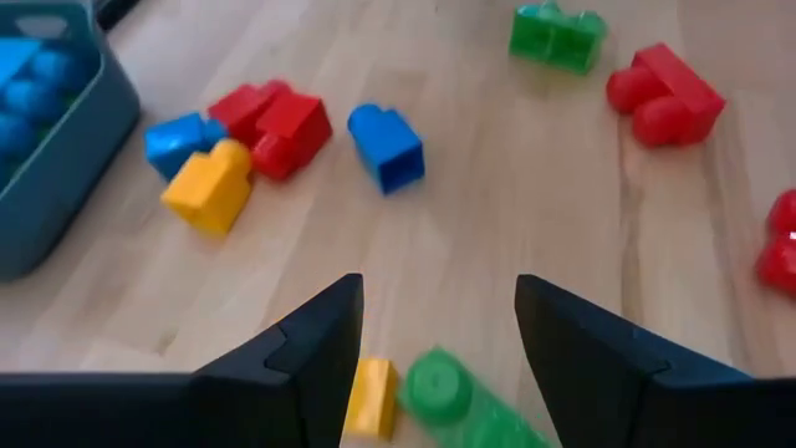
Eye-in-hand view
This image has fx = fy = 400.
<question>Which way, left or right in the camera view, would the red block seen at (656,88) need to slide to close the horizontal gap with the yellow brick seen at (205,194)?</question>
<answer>left</answer>
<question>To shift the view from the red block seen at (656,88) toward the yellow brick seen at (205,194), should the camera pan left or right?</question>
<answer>left</answer>
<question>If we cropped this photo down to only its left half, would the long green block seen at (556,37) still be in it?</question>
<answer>no</answer>
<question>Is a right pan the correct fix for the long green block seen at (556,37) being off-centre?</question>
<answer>yes</answer>
